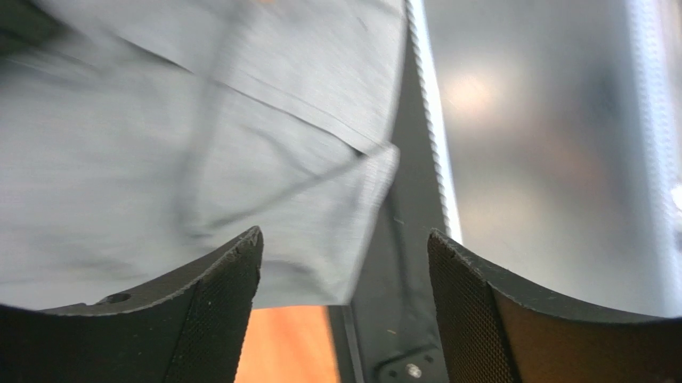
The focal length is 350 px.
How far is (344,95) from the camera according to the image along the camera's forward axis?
31.8 cm

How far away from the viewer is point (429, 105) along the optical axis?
348 millimetres

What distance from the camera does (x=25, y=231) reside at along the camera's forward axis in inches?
9.41

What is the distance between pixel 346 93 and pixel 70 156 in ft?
0.730

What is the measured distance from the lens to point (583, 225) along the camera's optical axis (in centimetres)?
42.3

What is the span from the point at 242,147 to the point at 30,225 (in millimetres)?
156

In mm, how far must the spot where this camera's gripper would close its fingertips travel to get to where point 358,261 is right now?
180

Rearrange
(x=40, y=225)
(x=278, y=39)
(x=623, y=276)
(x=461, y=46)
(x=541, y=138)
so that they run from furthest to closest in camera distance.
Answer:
(x=623, y=276), (x=541, y=138), (x=461, y=46), (x=278, y=39), (x=40, y=225)

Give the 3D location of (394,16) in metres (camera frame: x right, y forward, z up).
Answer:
(0.047, 0.336, 0.174)

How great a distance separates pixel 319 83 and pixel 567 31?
328 mm

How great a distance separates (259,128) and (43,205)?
0.536ft

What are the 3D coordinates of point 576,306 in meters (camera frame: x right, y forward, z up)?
(0.050, 0.073, -0.024)

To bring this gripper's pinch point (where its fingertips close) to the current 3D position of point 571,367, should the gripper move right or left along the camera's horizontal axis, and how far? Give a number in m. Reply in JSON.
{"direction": "right", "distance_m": 0.037}

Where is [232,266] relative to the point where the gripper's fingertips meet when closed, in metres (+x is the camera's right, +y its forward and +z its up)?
(-0.035, -0.040, -0.004)

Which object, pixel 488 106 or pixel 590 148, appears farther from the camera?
pixel 590 148

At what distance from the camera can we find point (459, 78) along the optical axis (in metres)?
0.361

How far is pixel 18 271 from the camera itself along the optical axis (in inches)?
9.34

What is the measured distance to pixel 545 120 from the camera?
1.322 ft

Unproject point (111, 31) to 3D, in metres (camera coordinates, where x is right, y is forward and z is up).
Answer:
(-0.177, 0.258, 0.123)

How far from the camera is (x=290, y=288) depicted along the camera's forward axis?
302 millimetres

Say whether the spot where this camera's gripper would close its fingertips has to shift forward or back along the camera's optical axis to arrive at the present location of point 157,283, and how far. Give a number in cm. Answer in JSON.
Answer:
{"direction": "back", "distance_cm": 6.3}

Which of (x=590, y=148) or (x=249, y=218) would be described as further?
(x=590, y=148)

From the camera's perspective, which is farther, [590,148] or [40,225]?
[590,148]

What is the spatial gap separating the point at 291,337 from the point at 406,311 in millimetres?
114

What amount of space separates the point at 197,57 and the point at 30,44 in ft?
0.338

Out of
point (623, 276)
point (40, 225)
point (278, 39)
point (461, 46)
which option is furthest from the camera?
point (623, 276)

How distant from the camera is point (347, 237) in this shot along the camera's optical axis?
0.320m
